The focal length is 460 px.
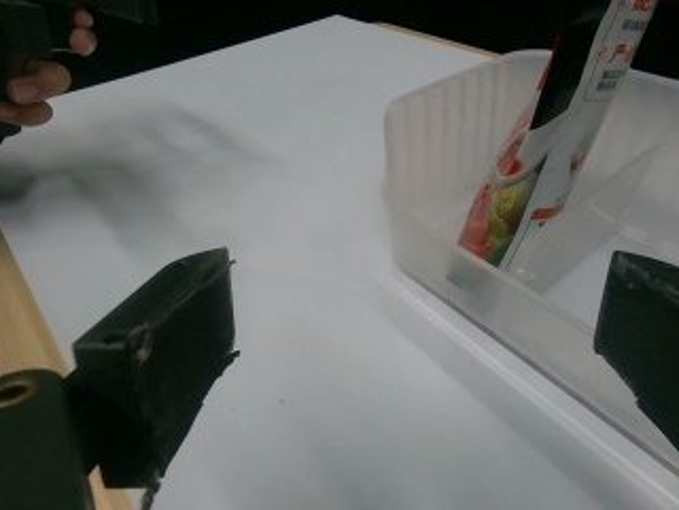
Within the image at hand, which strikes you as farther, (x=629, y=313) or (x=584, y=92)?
(x=584, y=92)

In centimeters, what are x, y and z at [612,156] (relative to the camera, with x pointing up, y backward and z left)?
(6.1, -27.3, -16.8)

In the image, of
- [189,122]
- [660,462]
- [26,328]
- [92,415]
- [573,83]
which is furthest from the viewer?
[189,122]

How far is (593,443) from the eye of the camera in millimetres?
187

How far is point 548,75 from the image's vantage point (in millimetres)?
154

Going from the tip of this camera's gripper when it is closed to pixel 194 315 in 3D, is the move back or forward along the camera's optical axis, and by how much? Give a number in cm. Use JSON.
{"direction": "back", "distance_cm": 3.3}

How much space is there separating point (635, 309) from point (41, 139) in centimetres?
51.8

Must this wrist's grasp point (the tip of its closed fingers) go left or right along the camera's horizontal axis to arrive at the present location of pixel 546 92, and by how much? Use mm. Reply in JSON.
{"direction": "right", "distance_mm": 57}

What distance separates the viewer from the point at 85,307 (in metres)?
0.279

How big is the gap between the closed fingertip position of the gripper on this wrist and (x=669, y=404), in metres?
0.058

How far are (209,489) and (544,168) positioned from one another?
185mm

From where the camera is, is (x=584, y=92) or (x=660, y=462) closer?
(x=584, y=92)

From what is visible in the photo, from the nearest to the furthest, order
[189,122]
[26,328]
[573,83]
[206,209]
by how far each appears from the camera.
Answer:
[573,83] < [26,328] < [206,209] < [189,122]

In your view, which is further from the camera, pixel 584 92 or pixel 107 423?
pixel 584 92

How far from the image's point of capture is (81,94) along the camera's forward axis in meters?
0.533

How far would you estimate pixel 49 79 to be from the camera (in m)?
0.330

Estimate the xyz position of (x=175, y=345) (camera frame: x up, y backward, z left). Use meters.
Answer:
(-0.014, -0.073, 0.025)

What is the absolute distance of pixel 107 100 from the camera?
0.514m

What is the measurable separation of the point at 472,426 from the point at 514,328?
1.89 inches

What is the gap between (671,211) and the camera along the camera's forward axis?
255 millimetres

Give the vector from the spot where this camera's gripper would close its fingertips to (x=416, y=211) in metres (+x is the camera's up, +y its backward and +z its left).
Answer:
(0.033, -0.167, -0.031)

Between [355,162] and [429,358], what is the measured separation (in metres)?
0.197

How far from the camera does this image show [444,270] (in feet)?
0.755

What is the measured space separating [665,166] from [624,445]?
15.9 centimetres

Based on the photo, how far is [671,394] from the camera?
0.072 meters

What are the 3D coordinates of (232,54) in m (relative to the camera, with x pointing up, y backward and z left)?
(0.259, -0.602, 0.137)

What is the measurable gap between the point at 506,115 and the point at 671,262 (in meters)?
0.134
